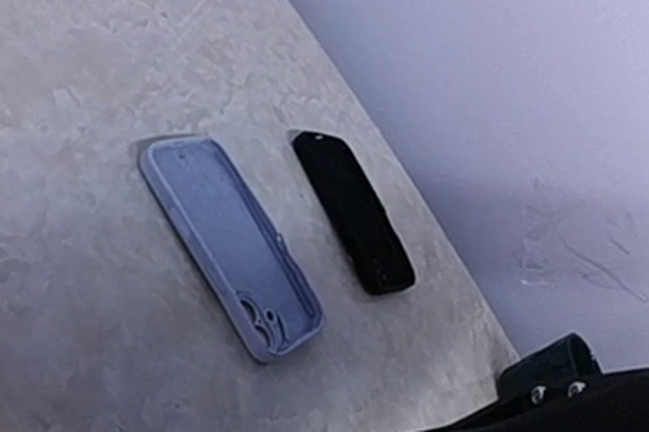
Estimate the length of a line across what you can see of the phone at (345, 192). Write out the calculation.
Physical size ≈ 15.6 cm
Edge pixels: (314, 131), (396, 291)
Size in pixels = √((396 − 314)² + (291 − 131)²) = 180 px
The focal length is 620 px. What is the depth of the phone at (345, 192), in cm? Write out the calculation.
Distance from the camera = focal length × physical size ÷ size in pixels = 620 × 15.6 ÷ 180 = 53.7 cm
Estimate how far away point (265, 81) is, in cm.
52.3
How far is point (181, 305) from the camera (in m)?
0.33
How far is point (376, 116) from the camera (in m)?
0.74
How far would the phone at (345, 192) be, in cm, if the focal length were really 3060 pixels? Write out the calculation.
Distance from the camera = focal length × physical size ÷ size in pixels = 3060 × 15.6 ÷ 180 = 265.2 cm
